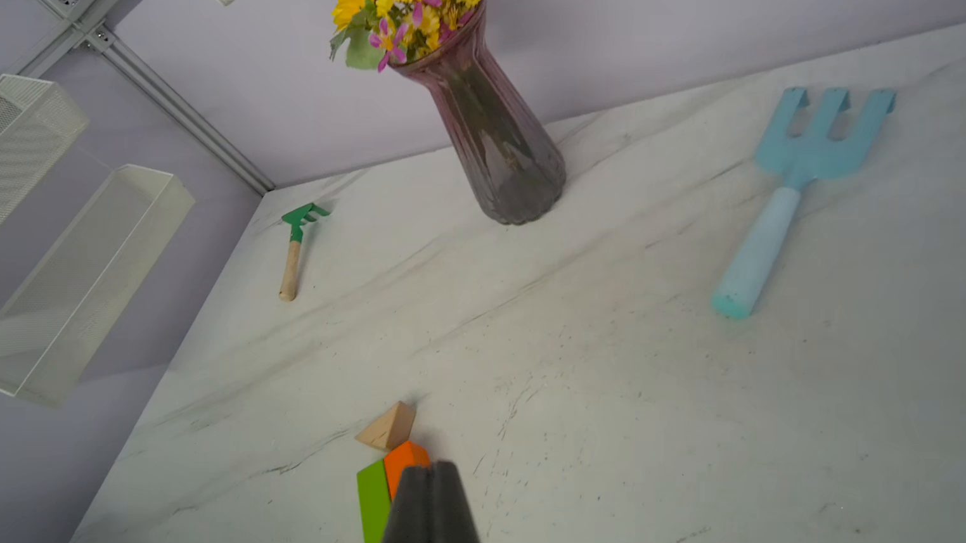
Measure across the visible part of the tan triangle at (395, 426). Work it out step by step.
Actual size ≈ 5.1 cm
Endpoints: (370, 446), (415, 411)
Apparent size = sqrt((415 - 370)^2 + (446 - 411)^2) = 57 px
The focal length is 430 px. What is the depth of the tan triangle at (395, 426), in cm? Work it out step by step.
Distance from the camera = focal length * actual size / apparent size = 430 * 5.1 / 57 = 38.5 cm
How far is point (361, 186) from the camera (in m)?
0.705
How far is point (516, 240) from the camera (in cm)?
46.8
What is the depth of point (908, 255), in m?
0.282
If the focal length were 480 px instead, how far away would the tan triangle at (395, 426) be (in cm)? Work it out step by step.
Distance from the camera = focal length * actual size / apparent size = 480 * 5.1 / 57 = 42.9 cm
